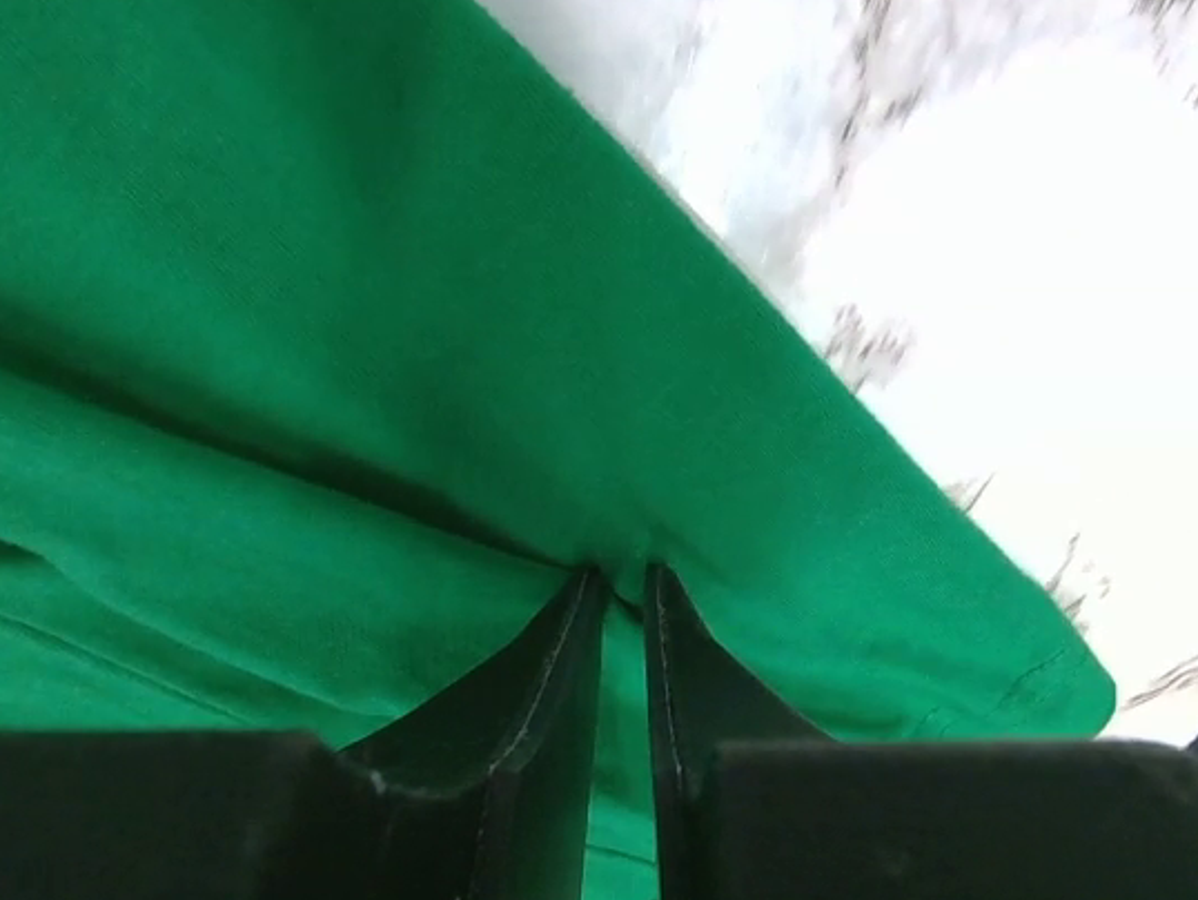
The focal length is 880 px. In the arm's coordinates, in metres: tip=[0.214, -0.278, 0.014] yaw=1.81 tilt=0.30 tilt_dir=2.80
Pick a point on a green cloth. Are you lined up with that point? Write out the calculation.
Green cloth: at (332, 344)
Going straight down, the gripper lands at: (621, 586)
Offset right in the image: about -0.037 m
Offset up in the image: about 0.050 m
Image right, in the arm's axes = (cos(yaw), sin(yaw)) = (cos(1.81), sin(1.81)) = (-0.237, 0.972)
Image up, in the arm's axes = (-sin(yaw), cos(yaw)) = (-0.972, -0.237)
Move = offset right * image right + offset up * image up = -0.037 * (-0.237, 0.972) + 0.050 * (-0.972, -0.237) = (-0.040, -0.048) m
Target = tip + move = (0.214, -0.278) + (-0.040, -0.048) = (0.174, -0.326) m
Distance to move = sqrt((-0.040)^2 + (-0.048)^2) = 0.062 m
Lined up (within 0.02 m)? 0.062 >= 0.02, so no
